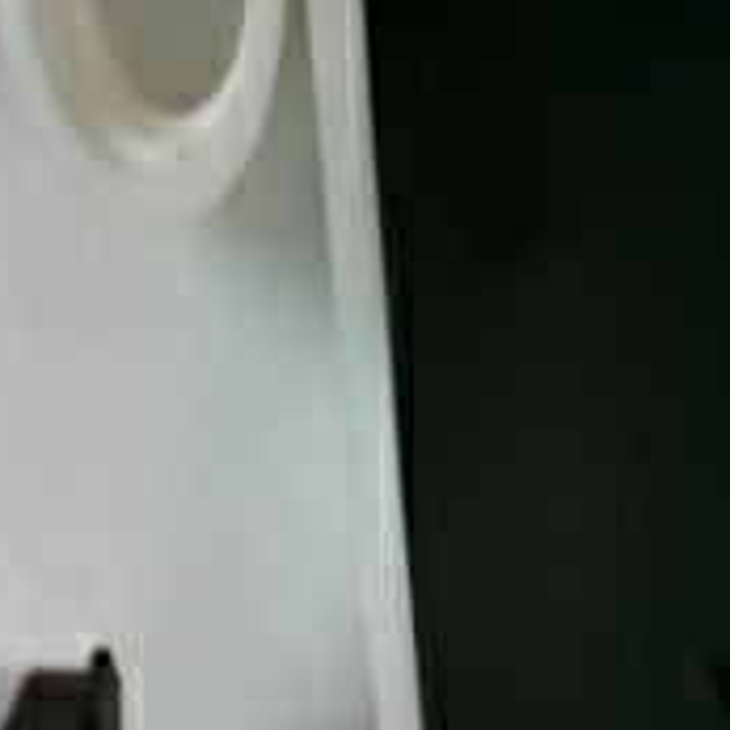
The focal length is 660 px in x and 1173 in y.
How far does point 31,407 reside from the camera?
112mm

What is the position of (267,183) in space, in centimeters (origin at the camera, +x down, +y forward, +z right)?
(-1.6, 10.7, -1.6)

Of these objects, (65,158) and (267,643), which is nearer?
(65,158)

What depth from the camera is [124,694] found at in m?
0.125

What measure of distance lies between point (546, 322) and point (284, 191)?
0.047 metres

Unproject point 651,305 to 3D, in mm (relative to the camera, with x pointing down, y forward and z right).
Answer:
(-6, 118, 50)

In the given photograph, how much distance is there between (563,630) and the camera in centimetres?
13.2

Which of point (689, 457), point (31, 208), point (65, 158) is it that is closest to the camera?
point (65, 158)

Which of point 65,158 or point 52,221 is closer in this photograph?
point 65,158

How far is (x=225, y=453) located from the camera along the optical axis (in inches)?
4.58

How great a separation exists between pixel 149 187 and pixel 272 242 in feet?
0.106

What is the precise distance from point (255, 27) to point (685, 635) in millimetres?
109

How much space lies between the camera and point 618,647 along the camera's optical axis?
0.438 feet

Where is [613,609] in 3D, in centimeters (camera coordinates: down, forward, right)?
(2.7, 13.1, 4.8)

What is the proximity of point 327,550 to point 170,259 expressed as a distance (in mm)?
40

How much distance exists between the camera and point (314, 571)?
0.123 m

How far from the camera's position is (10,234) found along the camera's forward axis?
0.346ft

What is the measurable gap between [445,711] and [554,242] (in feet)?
0.186

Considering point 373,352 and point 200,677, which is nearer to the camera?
point 373,352

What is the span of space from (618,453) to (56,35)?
0.327 feet

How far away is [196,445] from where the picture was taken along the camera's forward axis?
0.115 meters

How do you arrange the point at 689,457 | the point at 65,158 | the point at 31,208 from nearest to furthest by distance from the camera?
the point at 65,158
the point at 31,208
the point at 689,457

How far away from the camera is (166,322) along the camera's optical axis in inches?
4.34
